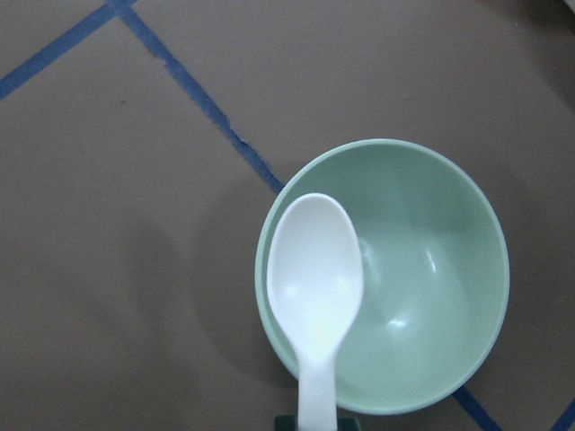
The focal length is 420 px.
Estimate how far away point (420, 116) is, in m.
0.282
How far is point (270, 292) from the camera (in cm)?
15.9
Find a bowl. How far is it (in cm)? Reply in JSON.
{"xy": [424, 331], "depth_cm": 24.2}
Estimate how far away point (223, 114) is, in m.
0.261
